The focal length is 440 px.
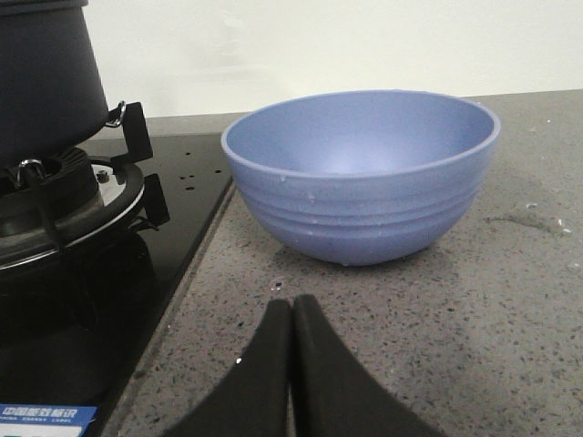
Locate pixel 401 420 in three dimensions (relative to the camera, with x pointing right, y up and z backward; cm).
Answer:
(1.5, -3.0, -6.4)

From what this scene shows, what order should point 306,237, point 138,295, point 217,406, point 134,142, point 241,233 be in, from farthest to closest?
point 134,142 → point 241,233 → point 138,295 → point 306,237 → point 217,406

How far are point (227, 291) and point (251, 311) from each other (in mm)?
24

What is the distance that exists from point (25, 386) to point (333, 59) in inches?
18.41

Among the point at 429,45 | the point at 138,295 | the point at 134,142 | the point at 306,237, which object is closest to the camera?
the point at 306,237

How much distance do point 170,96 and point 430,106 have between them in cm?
38.6

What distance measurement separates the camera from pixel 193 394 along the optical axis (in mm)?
187

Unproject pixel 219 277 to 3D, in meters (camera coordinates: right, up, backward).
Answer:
(-0.044, -0.040, -0.259)

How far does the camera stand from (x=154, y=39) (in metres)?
0.543

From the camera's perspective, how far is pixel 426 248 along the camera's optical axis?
0.872 feet

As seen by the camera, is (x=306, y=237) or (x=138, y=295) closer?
(x=306, y=237)

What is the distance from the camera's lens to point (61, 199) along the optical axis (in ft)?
1.027

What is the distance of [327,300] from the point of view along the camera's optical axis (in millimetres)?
232

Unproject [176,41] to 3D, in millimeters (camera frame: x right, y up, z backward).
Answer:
(-144, 203, -544)

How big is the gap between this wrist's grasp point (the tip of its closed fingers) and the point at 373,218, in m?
0.096

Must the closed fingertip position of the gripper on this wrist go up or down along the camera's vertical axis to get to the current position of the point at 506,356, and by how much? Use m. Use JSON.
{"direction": "down", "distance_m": 0.031}

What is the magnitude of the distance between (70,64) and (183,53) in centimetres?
28.8

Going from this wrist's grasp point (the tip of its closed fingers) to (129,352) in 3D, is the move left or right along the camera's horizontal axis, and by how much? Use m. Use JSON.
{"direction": "left", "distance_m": 0.076}

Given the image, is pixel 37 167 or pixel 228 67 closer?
pixel 37 167

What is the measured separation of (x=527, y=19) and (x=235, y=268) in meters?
0.474

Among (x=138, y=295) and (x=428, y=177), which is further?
(x=138, y=295)

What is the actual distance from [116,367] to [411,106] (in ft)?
0.762

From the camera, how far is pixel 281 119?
311 mm

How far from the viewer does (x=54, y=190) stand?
30.8 centimetres

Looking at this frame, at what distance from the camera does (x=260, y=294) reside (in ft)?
0.793

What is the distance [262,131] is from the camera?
0.300 m

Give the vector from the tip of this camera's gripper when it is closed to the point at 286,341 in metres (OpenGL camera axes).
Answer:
(-0.002, 0.005, 0.028)
